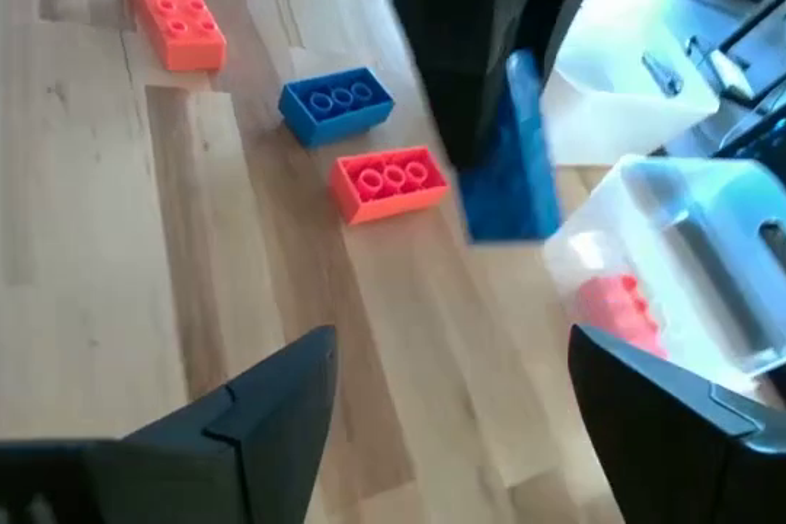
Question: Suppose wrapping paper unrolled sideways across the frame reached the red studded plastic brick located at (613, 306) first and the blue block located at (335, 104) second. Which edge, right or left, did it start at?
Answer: right

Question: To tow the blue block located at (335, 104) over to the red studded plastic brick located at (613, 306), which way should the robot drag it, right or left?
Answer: right

